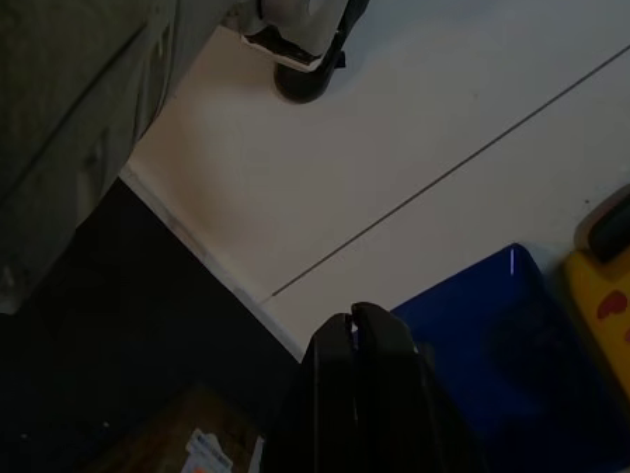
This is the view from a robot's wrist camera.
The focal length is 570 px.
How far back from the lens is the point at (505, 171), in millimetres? 640 mm.
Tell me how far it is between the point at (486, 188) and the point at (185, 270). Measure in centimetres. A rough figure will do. 37 cm.
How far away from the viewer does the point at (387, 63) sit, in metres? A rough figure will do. 0.60 m.
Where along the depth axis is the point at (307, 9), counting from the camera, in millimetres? 246 mm.
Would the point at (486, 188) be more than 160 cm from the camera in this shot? No.
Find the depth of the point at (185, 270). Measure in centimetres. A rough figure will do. 71 cm.
